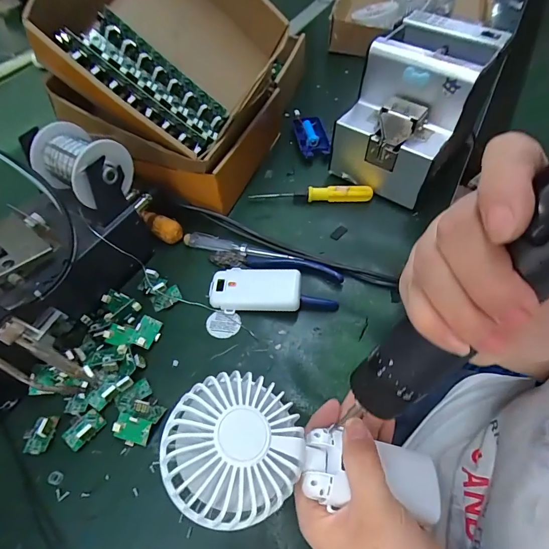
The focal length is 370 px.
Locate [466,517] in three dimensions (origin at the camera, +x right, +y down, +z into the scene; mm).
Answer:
(148, 188, 286)

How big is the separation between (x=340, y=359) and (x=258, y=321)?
8.9 cm

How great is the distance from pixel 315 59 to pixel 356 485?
27.29 inches

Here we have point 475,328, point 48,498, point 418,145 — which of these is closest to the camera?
point 475,328

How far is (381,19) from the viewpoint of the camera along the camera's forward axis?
2.391 ft

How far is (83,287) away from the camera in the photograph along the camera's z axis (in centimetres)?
38.0

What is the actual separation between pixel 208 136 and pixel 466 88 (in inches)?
10.93

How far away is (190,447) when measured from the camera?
0.211 meters

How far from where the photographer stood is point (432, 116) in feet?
1.394

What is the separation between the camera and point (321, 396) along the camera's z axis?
33.3 cm

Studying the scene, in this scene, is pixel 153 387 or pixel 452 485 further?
pixel 153 387

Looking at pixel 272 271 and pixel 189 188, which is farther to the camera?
pixel 189 188

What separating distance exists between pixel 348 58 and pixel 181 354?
25.25 inches

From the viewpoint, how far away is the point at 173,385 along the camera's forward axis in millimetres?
343

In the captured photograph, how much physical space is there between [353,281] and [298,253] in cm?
6.9

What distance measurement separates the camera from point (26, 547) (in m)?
0.274

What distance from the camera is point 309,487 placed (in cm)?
22.9

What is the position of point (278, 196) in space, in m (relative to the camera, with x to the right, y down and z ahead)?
(0.005, -0.100, 0.476)

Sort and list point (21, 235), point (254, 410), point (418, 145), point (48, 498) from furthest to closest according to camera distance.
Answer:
point (418, 145)
point (21, 235)
point (48, 498)
point (254, 410)

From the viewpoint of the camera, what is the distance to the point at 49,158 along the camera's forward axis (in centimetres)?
34.9

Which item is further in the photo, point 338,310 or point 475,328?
point 338,310

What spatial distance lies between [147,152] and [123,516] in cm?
34.5

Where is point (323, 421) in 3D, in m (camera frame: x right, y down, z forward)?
(0.035, 0.106, 0.265)
